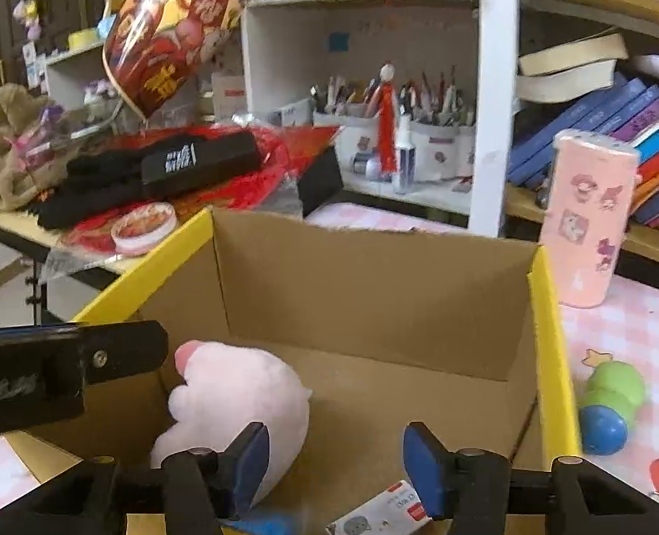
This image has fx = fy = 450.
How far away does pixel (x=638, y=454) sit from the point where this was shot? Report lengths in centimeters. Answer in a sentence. It's 24.3 centimeters away.
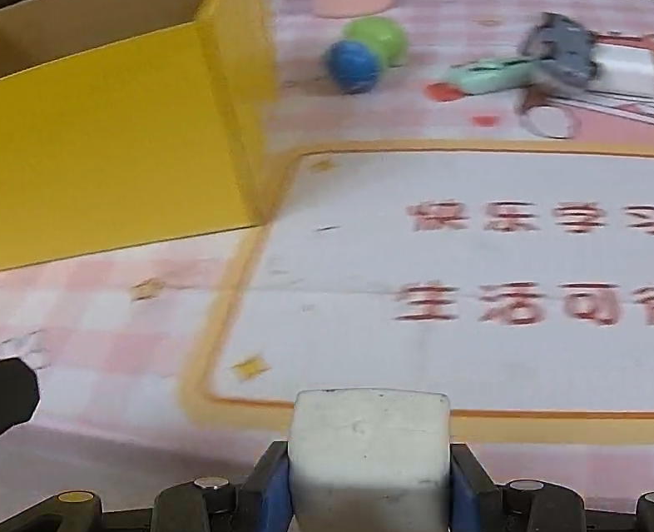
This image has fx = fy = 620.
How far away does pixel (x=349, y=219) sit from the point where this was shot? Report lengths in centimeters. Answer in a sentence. It's 32.8 centimeters away.
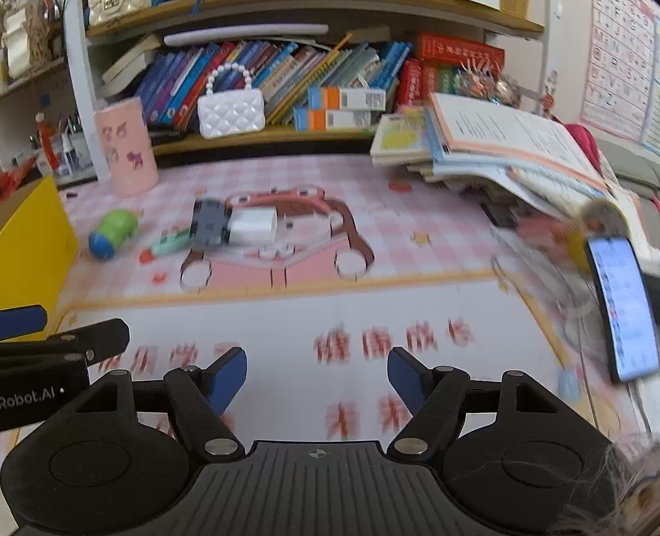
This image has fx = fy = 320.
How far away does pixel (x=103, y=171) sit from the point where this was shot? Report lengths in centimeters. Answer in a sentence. It's 52.9 centimeters away.
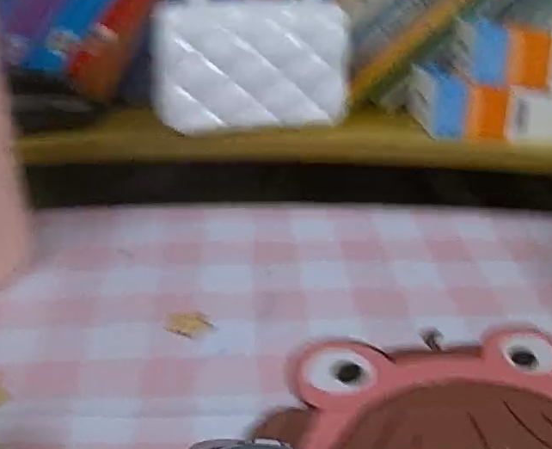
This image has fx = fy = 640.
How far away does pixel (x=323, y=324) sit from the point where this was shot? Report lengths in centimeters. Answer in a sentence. It's 30.7 centimeters away.
